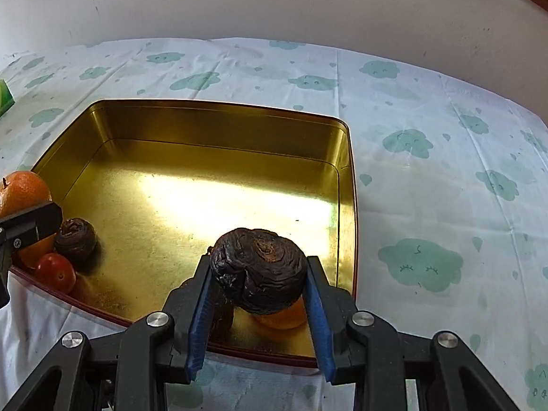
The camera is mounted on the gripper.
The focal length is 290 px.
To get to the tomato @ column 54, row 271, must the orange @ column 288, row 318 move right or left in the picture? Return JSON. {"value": "left"}
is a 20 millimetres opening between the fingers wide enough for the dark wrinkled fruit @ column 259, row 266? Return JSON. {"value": false}
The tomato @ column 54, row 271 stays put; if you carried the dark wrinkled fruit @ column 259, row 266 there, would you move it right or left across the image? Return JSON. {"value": "left"}
